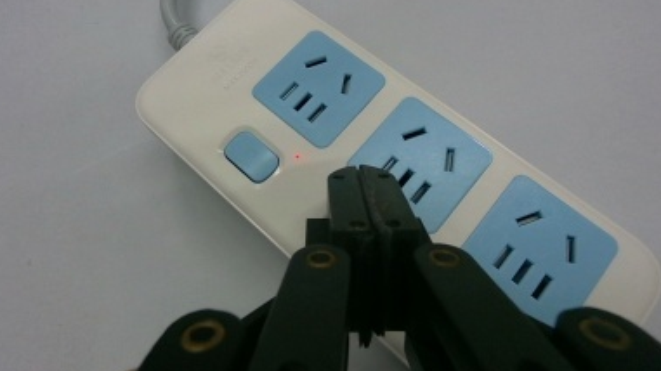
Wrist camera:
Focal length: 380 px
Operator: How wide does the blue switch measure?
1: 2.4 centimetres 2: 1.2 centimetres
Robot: 2: 1.2 centimetres
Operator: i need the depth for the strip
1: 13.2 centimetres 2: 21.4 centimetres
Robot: 1: 13.2 centimetres
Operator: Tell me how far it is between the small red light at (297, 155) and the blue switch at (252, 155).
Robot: 1.5 centimetres.
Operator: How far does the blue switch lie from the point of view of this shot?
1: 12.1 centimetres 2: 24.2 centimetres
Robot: 1: 12.1 centimetres
